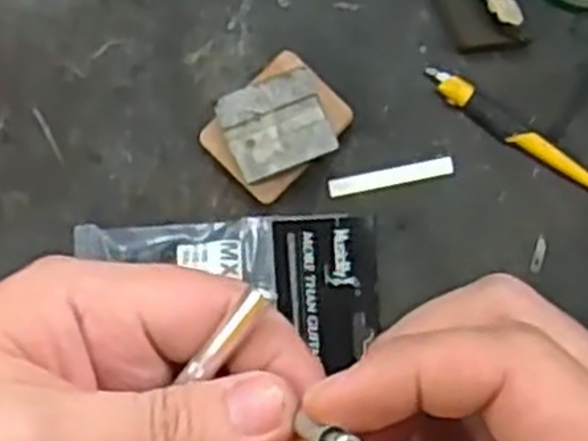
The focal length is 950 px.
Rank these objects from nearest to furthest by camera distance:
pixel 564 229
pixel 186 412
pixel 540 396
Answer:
pixel 540 396
pixel 186 412
pixel 564 229

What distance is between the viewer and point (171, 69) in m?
0.61

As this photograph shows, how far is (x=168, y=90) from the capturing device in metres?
0.61

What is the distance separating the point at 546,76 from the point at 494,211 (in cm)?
9.4

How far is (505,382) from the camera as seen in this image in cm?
20.7

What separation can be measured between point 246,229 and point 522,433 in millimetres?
401

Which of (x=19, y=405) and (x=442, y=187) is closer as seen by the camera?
(x=19, y=405)

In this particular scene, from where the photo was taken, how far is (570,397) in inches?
7.98

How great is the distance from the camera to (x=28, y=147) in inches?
23.87

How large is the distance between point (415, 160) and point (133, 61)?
0.19m

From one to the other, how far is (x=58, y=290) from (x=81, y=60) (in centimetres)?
38.8

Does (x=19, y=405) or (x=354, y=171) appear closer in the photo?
(x=19, y=405)

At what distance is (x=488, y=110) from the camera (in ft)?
1.97

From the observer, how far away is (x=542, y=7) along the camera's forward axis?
61.0 centimetres

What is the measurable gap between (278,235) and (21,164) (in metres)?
0.16

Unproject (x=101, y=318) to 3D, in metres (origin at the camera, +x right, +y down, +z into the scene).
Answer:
(-0.049, 0.025, 0.246)

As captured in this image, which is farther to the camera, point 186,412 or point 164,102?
point 164,102

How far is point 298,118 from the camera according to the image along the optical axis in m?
0.57

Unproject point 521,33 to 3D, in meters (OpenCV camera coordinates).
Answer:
(0.143, -0.118, 0.595)

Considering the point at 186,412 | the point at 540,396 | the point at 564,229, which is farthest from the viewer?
the point at 564,229

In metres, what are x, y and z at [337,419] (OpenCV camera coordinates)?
(0.010, 0.047, 0.220)

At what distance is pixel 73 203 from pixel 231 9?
0.16m

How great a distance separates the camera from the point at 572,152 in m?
0.61
